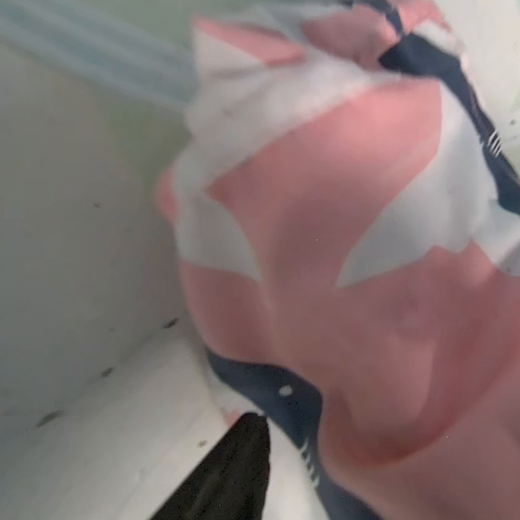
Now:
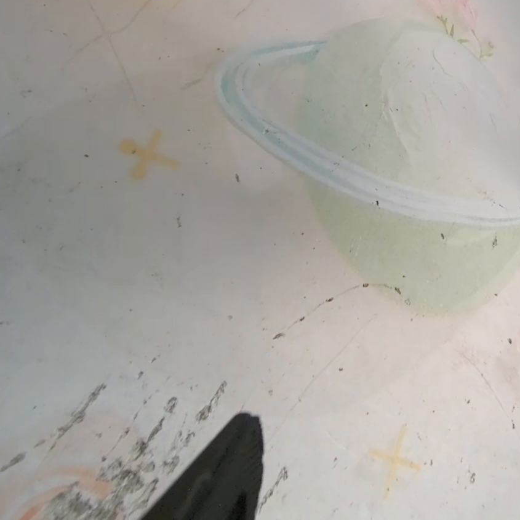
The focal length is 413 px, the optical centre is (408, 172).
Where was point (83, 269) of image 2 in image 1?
out of view
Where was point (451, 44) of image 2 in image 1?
out of view
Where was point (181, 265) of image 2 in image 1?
out of view
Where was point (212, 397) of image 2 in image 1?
out of view
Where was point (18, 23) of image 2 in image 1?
out of view
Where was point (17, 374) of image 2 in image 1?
out of view
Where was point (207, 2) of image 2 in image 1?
out of view
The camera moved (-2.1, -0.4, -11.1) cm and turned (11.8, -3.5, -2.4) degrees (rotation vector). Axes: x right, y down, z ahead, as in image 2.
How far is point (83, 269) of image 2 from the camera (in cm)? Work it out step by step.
Match in image 1: out of view, so can't triangulate
Depth by eye ≈ 16.7 cm
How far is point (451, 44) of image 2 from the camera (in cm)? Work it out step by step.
Match in image 1: out of view, so can't triangulate
Depth by eye ≈ 32.1 cm
